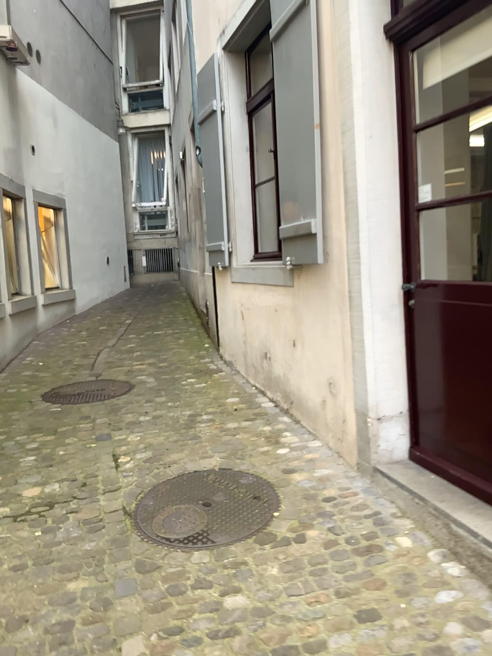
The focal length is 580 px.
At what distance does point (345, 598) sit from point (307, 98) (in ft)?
7.88

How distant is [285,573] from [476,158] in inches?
91.2

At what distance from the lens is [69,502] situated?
116 inches

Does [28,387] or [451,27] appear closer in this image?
[451,27]

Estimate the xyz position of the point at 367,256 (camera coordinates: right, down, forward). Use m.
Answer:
(0.59, -0.35, 2.82)

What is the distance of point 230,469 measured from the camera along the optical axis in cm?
319

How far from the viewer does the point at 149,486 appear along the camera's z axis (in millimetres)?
3055

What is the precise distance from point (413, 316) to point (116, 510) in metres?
1.73

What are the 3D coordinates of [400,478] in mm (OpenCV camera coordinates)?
(719, 699, 2736)

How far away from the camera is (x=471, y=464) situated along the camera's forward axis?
2.54 metres

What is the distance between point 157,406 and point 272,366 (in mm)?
888

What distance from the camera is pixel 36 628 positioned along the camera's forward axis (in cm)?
210

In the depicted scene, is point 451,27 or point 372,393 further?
point 372,393

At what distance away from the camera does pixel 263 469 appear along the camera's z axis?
10.4 feet

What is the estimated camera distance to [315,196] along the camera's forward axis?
3063 mm

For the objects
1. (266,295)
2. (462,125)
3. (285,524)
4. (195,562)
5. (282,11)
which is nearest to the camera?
(195,562)

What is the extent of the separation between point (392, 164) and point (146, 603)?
7.12ft

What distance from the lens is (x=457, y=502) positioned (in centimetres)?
241

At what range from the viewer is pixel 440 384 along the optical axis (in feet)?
8.87

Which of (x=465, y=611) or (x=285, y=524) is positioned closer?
(x=465, y=611)

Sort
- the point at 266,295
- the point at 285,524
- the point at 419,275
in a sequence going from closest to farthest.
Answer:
the point at 285,524, the point at 419,275, the point at 266,295

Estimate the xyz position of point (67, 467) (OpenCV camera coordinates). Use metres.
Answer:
(-1.02, 0.79, 3.33)

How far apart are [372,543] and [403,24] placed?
228cm
